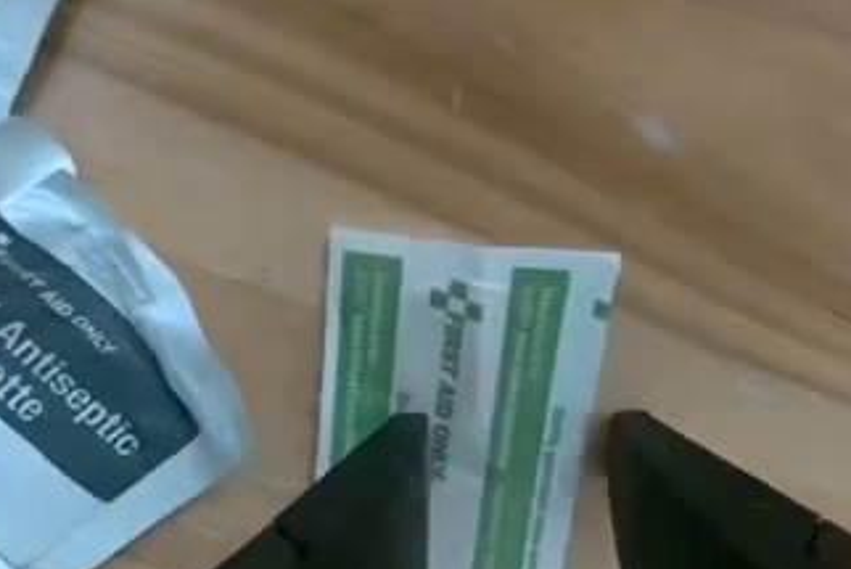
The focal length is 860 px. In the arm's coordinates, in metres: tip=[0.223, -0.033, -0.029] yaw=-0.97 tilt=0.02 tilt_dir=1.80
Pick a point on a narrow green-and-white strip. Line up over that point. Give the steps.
Narrow green-and-white strip: at (508, 403)
Where the gripper would land: (532, 447)
Gap right in the image: about -0.003 m
Gap up in the image: about 0.008 m
Image right, in the arm's axes = (cos(yaw), sin(yaw)) = (cos(-0.97), sin(-0.97)) = (0.565, -0.825)
Image up, in the arm's axes = (-sin(yaw), cos(yaw)) = (0.825, 0.565)
Move = gap right * image right + gap up * image up = -0.003 * (0.565, -0.825) + 0.008 * (0.825, 0.565) = (0.005, 0.007) m
Goal = tip + move = (0.223, -0.033) + (0.005, 0.007) = (0.228, -0.026) m
Distance to move = sqrt(0.005^2 + 0.007^2) = 0.009 m
Lined up already (within 0.02 m)? 0.009 < 0.02, so yes
